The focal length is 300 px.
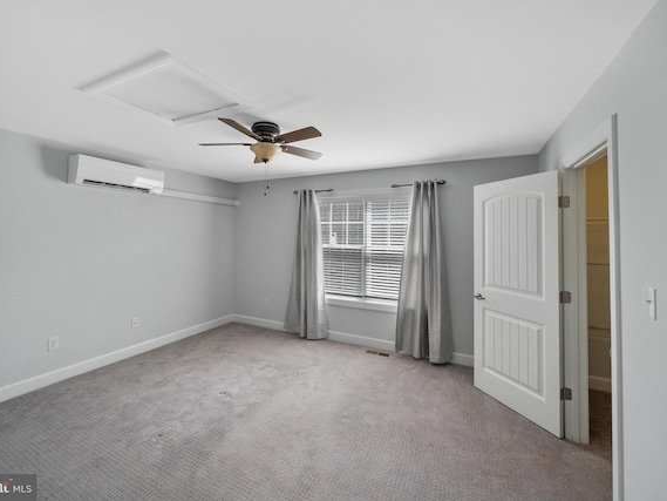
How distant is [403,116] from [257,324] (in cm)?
381

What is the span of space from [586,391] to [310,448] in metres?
2.03

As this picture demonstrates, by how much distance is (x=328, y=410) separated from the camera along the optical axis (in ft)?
8.41

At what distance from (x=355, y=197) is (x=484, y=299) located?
6.77 ft

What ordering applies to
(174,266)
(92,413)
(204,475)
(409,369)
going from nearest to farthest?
1. (204,475)
2. (92,413)
3. (409,369)
4. (174,266)

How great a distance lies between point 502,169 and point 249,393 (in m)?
3.51

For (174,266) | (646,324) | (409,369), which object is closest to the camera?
(646,324)

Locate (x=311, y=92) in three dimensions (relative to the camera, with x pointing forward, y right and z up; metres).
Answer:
(1.91, -0.14, 1.00)

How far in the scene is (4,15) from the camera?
1.26 m

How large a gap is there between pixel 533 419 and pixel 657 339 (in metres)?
1.61

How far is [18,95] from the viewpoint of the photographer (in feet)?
6.50

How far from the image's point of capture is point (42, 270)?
2.85m

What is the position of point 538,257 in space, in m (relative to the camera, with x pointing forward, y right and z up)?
(2.42, 1.62, -0.06)

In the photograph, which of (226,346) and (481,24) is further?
(226,346)

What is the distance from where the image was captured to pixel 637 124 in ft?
4.26

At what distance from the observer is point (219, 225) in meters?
4.79

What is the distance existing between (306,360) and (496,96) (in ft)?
10.2

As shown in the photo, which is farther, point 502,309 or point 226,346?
point 226,346

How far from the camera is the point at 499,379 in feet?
8.95

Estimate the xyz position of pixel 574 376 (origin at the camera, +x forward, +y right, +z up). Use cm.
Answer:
(224, 177, -92)

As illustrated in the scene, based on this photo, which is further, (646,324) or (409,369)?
(409,369)

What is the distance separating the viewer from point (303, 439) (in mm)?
2167

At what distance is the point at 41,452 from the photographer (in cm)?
199
